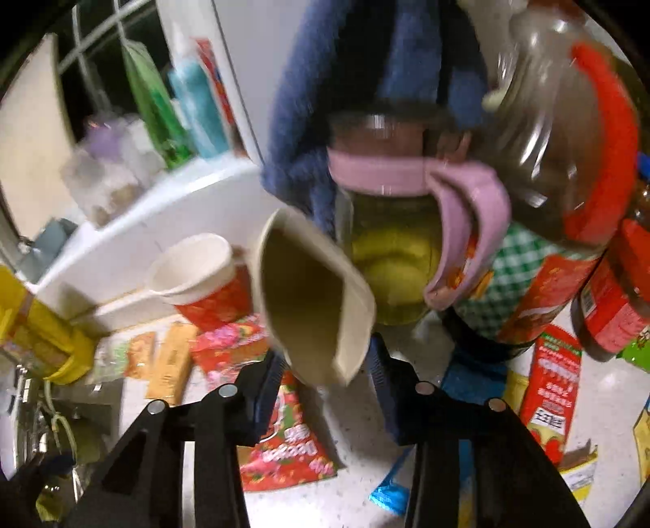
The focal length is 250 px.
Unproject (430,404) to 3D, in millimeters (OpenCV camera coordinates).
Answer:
(34, 40, 69)

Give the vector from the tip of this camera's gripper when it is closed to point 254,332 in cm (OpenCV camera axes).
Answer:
(-5.5, 0.1, 4.8)

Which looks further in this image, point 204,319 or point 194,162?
point 194,162

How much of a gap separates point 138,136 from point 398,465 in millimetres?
388

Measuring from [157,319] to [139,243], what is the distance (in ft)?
0.30

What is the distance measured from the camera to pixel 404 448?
0.423ft

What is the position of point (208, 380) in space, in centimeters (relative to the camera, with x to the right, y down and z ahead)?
(-9.1, 7.6, 16.5)

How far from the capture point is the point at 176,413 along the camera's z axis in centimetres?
6.6

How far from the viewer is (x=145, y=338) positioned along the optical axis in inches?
8.87

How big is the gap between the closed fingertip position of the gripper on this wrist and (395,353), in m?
0.07

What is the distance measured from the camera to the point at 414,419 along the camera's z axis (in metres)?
0.07

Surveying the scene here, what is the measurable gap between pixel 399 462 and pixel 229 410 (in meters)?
0.12

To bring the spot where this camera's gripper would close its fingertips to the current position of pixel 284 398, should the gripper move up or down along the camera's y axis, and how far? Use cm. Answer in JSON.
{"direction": "down", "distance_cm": 4.3}

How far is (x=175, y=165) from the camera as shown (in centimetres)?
21.8

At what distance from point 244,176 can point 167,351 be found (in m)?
0.18

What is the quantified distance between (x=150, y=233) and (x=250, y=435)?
0.23 m

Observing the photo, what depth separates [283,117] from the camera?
0.423ft

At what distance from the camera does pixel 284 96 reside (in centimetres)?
12.1

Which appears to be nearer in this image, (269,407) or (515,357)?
(269,407)

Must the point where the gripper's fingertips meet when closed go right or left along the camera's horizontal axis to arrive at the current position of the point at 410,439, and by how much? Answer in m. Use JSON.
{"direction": "right", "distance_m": 0.024}

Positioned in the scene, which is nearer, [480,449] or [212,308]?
[480,449]

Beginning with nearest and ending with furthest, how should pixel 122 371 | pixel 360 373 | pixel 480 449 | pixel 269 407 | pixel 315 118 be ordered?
pixel 480 449
pixel 269 407
pixel 315 118
pixel 360 373
pixel 122 371

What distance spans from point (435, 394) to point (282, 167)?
0.16 metres

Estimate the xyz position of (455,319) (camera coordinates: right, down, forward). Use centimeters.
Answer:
(9.2, 2.8, 16.2)

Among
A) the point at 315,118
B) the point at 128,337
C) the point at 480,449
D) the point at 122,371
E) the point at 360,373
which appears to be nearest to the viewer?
the point at 480,449

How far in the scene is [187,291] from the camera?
0.16 metres

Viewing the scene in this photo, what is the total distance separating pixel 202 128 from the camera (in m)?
0.18
